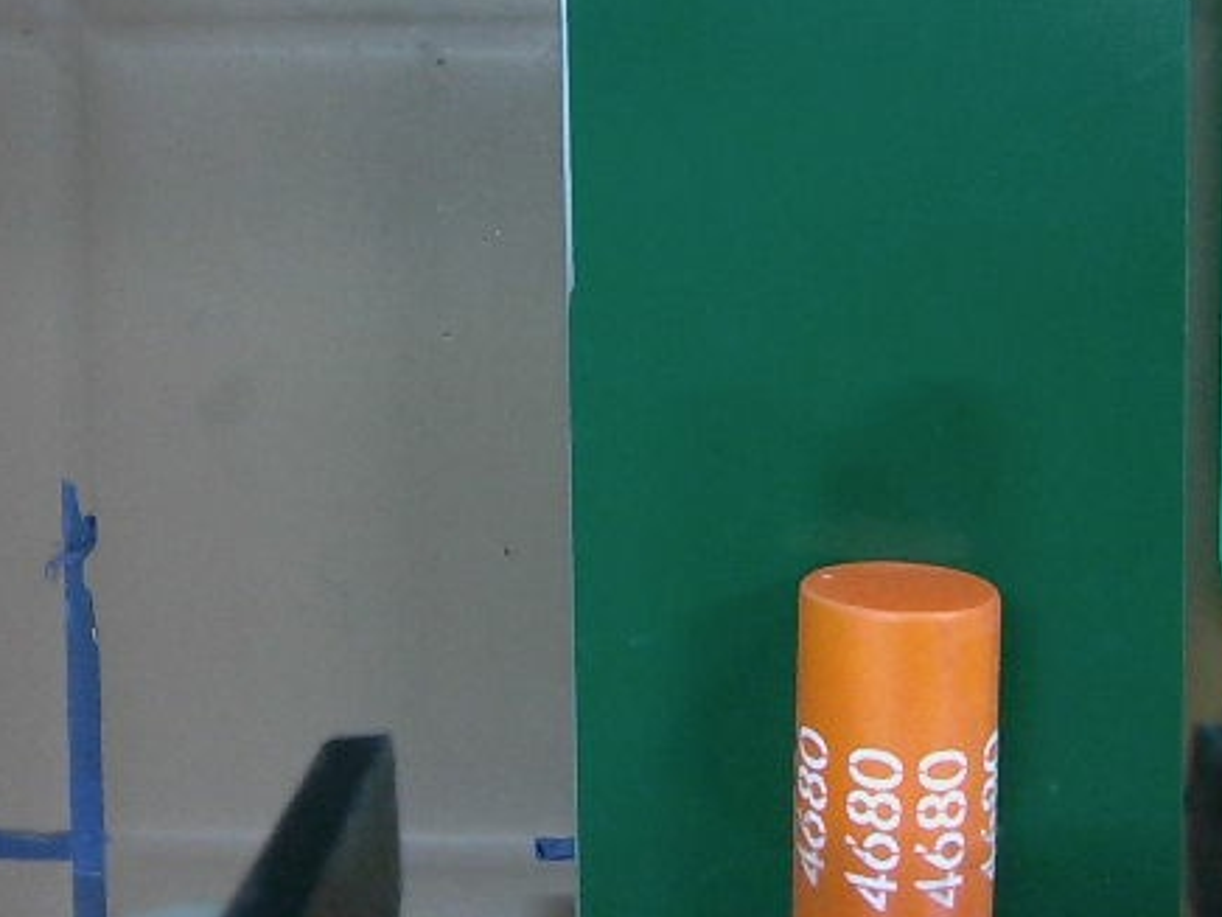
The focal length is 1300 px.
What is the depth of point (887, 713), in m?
0.268
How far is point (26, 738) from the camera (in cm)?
39.8
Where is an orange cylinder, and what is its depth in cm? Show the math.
Position in the image: (898, 640)
Endpoints: (798, 761), (997, 765)
Size in pixels = √((997 - 798)² + (765 - 761)²) = 199 px
True size ≈ 4.3 cm
Distance = focal length · true size / size in pixels = 1300 · 4.3 / 199 = 28.1 cm
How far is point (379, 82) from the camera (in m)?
0.384
